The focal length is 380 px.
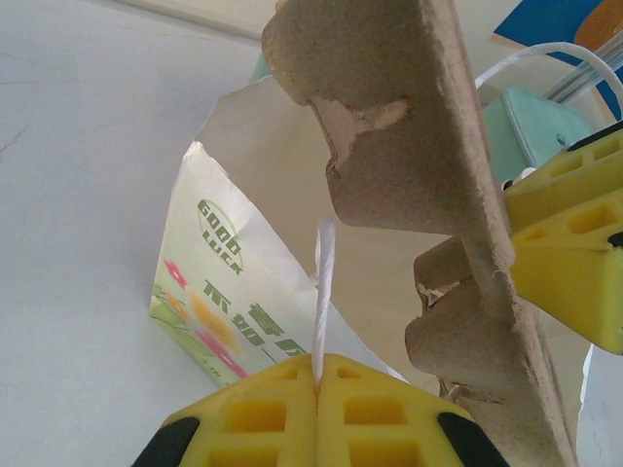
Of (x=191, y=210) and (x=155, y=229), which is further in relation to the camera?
(x=155, y=229)

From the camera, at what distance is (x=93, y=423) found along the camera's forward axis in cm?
30.6

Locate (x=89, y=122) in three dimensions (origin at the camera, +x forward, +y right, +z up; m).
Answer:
(0.419, -0.246, 0.123)

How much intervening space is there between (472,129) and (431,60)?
0.60 inches

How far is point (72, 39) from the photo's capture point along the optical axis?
45.8 cm

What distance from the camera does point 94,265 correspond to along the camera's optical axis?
1.174ft

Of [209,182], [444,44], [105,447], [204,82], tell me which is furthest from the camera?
[204,82]

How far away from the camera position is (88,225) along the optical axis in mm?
371

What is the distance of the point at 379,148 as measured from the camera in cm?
9.0

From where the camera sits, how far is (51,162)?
0.38 meters

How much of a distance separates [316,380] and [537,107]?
813 millimetres

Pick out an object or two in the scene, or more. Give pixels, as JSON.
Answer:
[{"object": "thin white cord handle", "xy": [323, 292]}]

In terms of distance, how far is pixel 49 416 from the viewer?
0.30m

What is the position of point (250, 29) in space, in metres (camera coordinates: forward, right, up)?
(0.601, -0.097, 0.322)

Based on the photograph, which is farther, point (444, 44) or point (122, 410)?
point (122, 410)

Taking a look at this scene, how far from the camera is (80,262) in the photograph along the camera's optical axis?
354 millimetres

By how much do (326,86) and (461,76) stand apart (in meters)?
0.03

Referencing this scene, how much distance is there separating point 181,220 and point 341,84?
0.12 m
